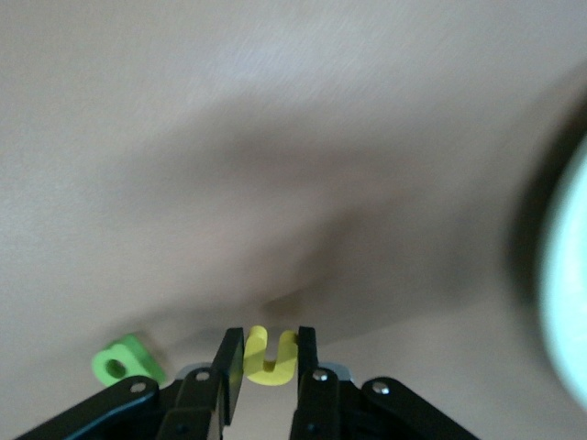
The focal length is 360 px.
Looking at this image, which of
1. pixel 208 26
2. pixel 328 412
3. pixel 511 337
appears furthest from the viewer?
pixel 511 337

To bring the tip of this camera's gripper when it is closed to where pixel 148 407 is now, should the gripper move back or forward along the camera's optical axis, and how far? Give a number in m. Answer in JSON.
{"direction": "back", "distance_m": 0.058}

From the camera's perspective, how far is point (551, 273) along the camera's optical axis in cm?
12.8

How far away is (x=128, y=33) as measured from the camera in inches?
5.35

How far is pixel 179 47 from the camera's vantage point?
0.137m

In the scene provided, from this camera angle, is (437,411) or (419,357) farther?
(419,357)

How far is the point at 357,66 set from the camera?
137mm

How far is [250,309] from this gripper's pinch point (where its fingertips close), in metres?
0.021

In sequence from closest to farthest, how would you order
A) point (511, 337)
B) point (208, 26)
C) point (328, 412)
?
1. point (328, 412)
2. point (208, 26)
3. point (511, 337)

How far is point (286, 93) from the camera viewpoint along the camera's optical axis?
0.140 m

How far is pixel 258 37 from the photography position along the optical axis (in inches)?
5.31

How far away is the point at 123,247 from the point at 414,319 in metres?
0.139

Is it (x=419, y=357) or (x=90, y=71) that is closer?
(x=90, y=71)

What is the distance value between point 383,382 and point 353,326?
0.193 ft

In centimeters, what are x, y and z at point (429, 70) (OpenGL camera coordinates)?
(5.2, 5.8, -13.6)

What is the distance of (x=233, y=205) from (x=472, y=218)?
103 mm

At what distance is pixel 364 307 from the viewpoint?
0.166 meters

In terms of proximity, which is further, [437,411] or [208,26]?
[208,26]

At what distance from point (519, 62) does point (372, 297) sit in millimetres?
112

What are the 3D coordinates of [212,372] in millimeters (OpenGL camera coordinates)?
(-28, -51, -120)

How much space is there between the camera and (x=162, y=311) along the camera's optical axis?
0.558 feet

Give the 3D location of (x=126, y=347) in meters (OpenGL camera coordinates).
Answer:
(-0.081, -0.060, -0.168)

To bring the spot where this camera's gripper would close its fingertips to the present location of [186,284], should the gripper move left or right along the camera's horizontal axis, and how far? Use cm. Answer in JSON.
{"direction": "left", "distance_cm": 4.0}

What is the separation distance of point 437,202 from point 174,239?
0.116 meters

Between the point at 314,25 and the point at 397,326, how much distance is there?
13.6cm

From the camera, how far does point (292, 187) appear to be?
0.495 feet

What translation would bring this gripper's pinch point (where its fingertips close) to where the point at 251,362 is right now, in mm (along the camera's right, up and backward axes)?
(-8, -1, 11)
